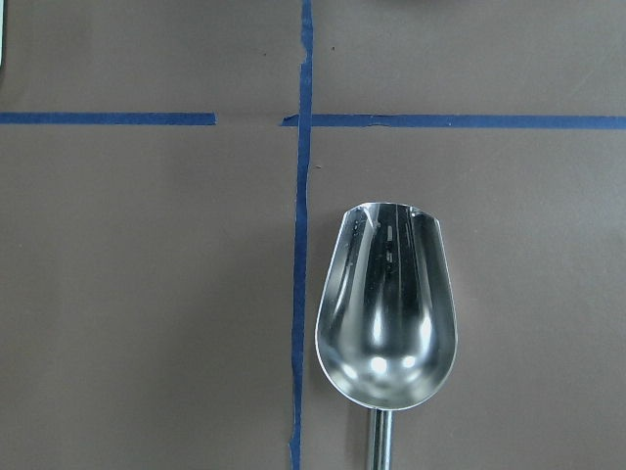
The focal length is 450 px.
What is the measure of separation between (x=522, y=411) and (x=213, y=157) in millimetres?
316

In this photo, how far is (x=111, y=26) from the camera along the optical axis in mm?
371

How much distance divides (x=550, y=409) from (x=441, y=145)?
22.2 cm

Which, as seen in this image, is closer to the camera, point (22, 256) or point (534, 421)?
point (534, 421)

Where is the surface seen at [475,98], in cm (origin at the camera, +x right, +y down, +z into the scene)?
(12.7, -10.6, 35.4)

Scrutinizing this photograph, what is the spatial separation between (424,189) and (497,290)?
97 millimetres

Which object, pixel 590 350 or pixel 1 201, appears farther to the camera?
pixel 1 201

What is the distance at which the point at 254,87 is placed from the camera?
0.36 meters

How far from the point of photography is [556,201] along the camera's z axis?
0.35 meters

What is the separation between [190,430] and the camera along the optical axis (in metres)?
0.37

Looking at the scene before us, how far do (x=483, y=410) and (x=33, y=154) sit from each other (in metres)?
0.42

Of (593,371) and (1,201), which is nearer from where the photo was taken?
(593,371)

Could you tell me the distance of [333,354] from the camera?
32.6 cm

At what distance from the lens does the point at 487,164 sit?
354 mm

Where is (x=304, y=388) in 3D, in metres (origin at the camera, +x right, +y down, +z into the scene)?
(-0.008, 0.123, 0.361)

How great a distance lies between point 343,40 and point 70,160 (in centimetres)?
24.3

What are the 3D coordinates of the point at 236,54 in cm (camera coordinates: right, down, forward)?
(-6.3, -14.5, 36.5)

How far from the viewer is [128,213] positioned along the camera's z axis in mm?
369

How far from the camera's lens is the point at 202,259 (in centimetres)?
36.6

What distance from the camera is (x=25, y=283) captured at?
37.4 centimetres

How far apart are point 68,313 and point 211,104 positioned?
8.19 inches
